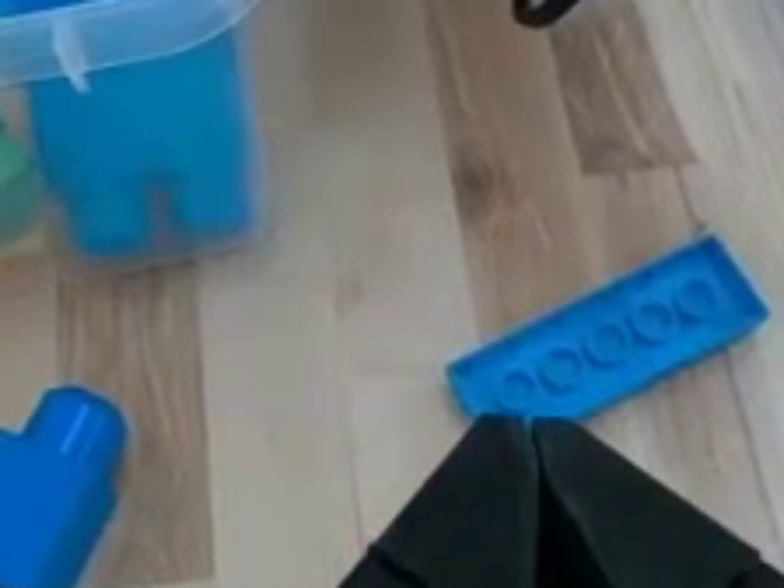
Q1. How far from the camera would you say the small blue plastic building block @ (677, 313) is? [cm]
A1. 35.3

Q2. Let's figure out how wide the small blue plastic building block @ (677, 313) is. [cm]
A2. 3.2

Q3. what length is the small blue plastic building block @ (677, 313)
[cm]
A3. 9.7

